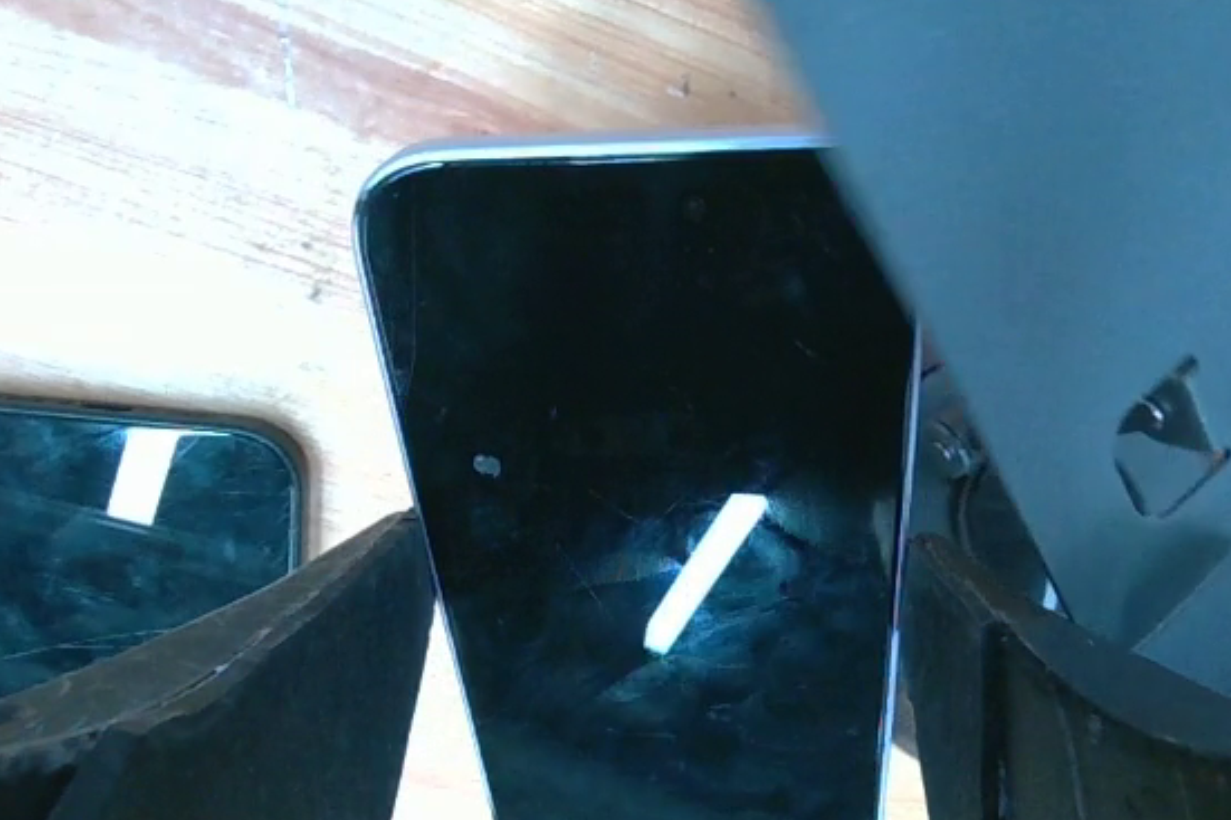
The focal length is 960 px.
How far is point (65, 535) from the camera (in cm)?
17.9
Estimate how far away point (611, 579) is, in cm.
14.4
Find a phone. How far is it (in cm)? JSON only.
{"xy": [651, 336], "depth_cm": 12.5}
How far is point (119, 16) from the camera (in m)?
0.157
